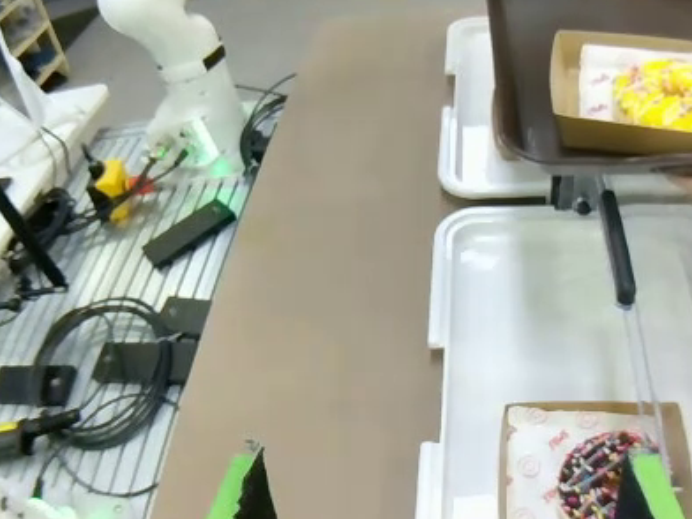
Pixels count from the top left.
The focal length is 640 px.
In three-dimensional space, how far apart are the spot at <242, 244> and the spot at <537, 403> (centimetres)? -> about 40.1 centimetres
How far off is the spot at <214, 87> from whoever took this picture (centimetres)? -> about 105.4 centimetres
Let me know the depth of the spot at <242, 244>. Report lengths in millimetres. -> about 747 millimetres
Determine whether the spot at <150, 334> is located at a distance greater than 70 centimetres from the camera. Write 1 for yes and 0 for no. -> 1
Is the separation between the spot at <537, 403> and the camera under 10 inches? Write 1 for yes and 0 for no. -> 0
